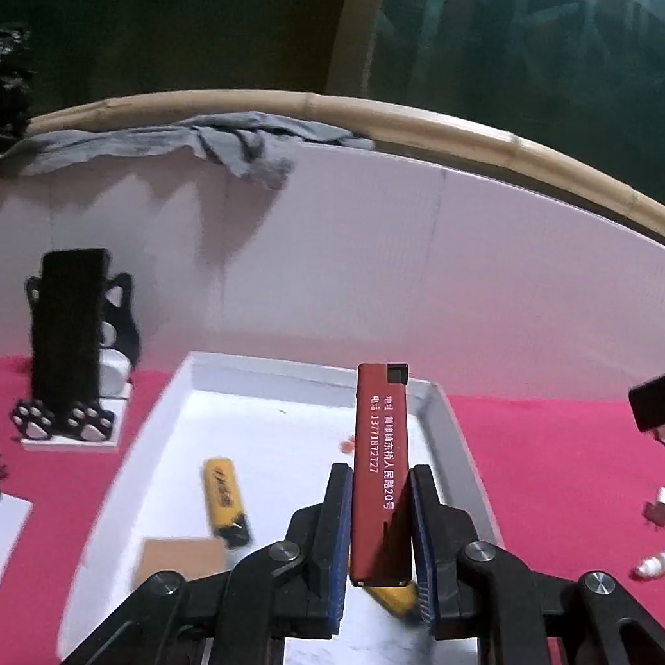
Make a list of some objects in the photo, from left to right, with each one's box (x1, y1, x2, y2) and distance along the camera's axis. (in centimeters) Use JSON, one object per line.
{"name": "black smartphone", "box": [31, 249, 110, 417], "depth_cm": 26.1}
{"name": "brown cardboard piece", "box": [134, 538, 227, 588], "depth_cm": 17.7}
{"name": "yellow lighter", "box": [203, 458, 251, 548], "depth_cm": 24.2}
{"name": "yellow lighter", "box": [362, 582, 418, 619], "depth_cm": 21.8}

